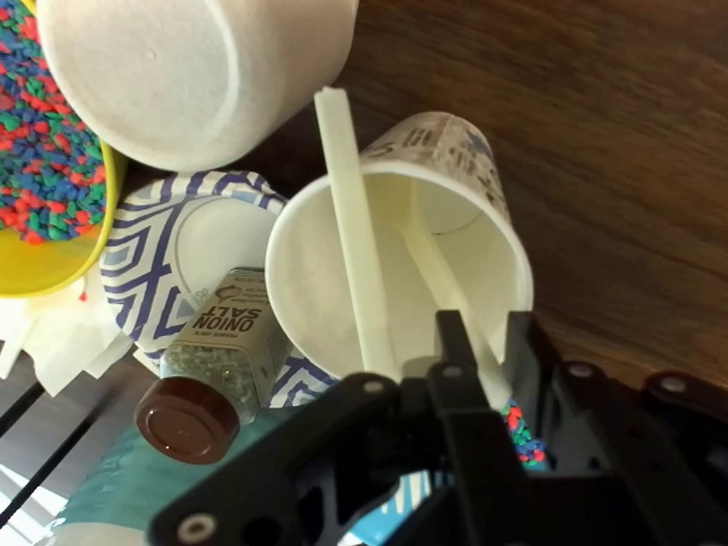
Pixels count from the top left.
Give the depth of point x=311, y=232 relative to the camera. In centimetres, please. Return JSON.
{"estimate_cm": 18.5}

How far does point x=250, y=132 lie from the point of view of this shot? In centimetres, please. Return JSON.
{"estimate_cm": 18.3}

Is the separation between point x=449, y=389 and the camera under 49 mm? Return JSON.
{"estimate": false}

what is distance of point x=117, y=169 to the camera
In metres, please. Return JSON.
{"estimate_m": 0.253}

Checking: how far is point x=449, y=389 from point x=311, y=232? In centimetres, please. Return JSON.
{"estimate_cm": 8.4}

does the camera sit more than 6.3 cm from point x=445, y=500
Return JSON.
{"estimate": true}

